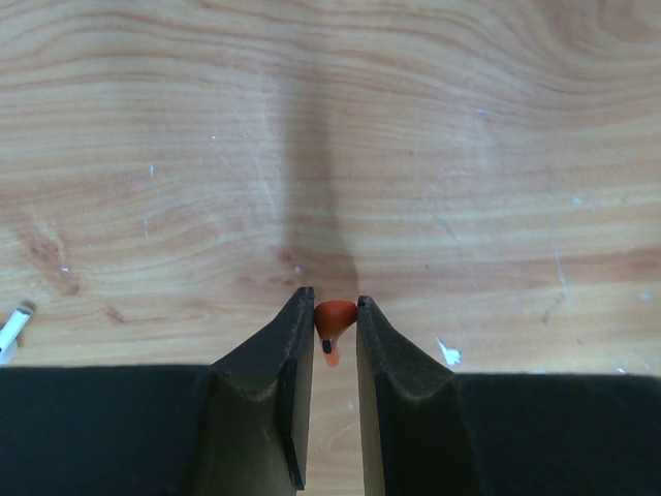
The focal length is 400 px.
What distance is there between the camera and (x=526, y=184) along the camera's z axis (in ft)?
0.461

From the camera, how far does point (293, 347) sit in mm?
92

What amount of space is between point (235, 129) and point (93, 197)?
6.0 cm

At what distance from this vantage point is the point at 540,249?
0.152 m

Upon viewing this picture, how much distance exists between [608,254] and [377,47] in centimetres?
11.6

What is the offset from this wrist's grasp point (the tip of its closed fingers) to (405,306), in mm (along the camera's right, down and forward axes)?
(29, 4, 15)

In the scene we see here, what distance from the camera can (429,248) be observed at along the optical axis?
0.152 m

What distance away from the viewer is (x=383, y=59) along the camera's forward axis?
0.404 feet

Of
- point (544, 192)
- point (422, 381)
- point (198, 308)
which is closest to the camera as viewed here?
point (422, 381)

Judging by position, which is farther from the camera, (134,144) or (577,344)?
(577,344)

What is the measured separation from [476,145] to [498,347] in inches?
3.53

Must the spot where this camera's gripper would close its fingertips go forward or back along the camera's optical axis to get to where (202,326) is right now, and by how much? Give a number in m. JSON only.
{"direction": "forward", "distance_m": 0.021}

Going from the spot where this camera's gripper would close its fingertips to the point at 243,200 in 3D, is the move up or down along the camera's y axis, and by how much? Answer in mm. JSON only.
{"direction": "up", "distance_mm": 37}

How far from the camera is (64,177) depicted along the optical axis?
141mm

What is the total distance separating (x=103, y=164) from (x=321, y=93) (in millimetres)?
80

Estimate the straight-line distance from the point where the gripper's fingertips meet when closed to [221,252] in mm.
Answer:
47

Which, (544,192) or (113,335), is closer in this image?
(544,192)

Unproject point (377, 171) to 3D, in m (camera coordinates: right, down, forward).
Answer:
(0.014, -0.028, 0.139)

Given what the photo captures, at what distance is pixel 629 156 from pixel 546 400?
5.49 inches

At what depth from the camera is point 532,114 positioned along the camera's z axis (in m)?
0.130

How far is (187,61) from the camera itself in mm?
124

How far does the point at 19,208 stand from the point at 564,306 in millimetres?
214

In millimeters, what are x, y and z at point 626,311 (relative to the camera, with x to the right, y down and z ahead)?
(119, 25, 164)

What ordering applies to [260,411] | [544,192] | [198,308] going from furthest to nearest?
[198,308]
[544,192]
[260,411]

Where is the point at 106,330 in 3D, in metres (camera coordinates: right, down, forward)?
(-0.099, 0.034, 0.172)

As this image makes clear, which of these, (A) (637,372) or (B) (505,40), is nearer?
(B) (505,40)

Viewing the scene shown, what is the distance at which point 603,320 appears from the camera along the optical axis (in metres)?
0.167
